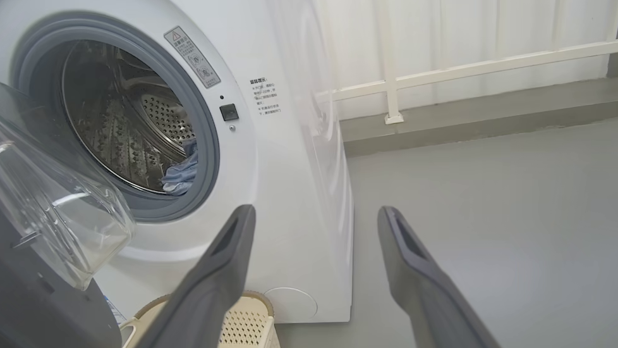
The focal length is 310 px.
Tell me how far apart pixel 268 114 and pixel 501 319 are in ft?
1.717

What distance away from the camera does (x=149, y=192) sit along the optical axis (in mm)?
579

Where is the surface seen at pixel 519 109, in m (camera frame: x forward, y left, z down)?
(1.041, -0.720, -0.221)

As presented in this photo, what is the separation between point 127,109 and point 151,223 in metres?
0.353

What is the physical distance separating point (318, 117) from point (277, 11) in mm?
194

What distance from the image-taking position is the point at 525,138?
0.999 m

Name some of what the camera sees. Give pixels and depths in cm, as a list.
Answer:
- white rail (503, 63): 103.4 cm
- machine (283, 146): 40.9 cm

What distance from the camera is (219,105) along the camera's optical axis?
0.410 metres

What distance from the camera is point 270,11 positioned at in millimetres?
335

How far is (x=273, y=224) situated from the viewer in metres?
0.478

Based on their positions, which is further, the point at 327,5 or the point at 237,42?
the point at 327,5

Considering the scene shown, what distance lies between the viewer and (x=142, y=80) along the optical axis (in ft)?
2.304

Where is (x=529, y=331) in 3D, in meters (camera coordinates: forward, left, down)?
(0.505, -0.361, 0.258)

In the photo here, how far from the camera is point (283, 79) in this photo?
14.32 inches

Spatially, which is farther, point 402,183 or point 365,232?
point 402,183

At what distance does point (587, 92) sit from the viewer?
3.367 ft

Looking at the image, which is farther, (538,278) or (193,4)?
(538,278)

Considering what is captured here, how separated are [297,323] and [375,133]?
2.413 feet
